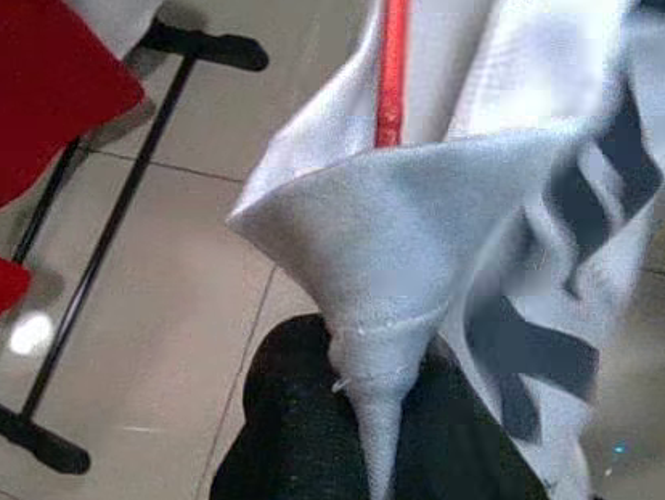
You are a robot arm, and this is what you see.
The estimated depth of the spot at [339, 389] from the camera is 0.07 metres.
The spot at [572, 330] and the spot at [177, 380] are 0.81 metres apart.
The camera's distance to the spot at [572, 330] comes out to 0.14 metres.
Seen from the camera, the spot at [101, 460] lies at a depth of 0.88 metres.
